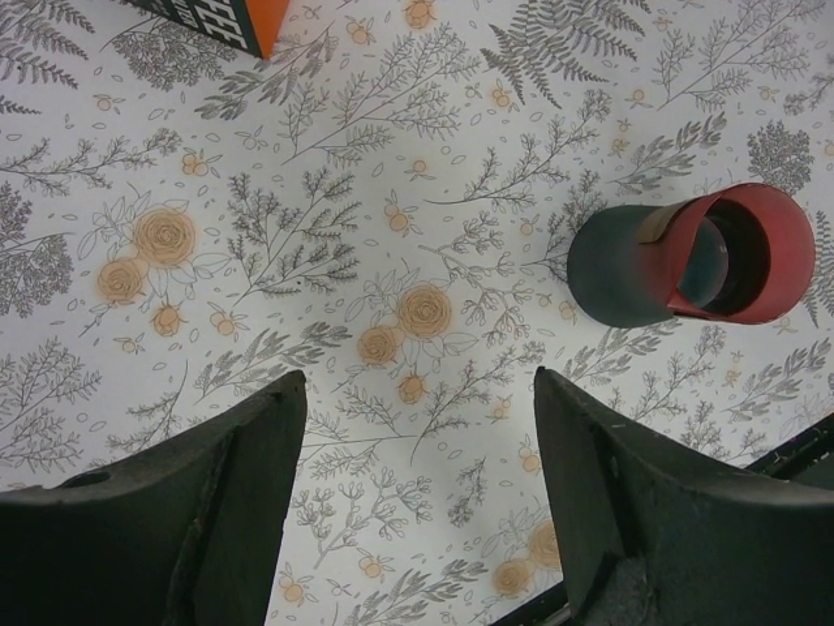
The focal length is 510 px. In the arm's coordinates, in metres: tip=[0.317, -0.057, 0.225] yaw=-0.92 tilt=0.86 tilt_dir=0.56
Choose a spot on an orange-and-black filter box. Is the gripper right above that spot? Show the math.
Orange-and-black filter box: at (248, 25)
Where the gripper would land: (388, 339)
Gap right in the picture ≈ -0.086 m
Gap up in the picture ≈ 0.191 m
Picture right, in the arm's axes = (cos(yaw), sin(yaw)) = (cos(-0.92), sin(-0.92)) = (0.606, -0.796)
Picture up, in the arm's axes = (-sin(yaw), cos(yaw)) = (0.796, 0.606)
Move = gap right · picture right + gap up · picture up = -0.086 · (0.606, -0.796) + 0.191 · (0.796, 0.606) = (0.100, 0.184) m
Target = tip + move = (0.317, -0.057) + (0.100, 0.184) = (0.417, 0.127) m
Distance to move = √(0.100² + 0.184²) = 0.209 m
Lined up (within 0.02 m)? 0.209 ≥ 0.02, so no
